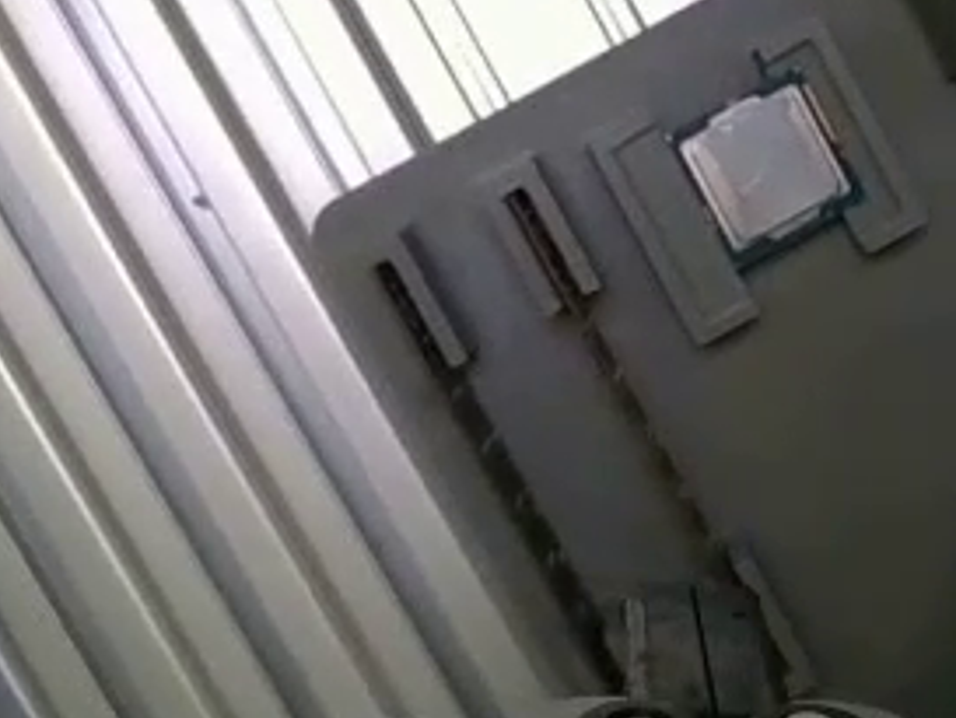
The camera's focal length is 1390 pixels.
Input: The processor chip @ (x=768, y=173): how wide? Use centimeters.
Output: approximately 3.3 cm
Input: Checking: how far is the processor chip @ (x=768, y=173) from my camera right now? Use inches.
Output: approximately 13.2 in
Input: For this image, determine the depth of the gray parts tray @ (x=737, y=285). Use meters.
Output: approximately 0.339 m
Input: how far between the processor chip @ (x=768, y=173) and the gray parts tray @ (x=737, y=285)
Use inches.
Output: approximately 1.1 in
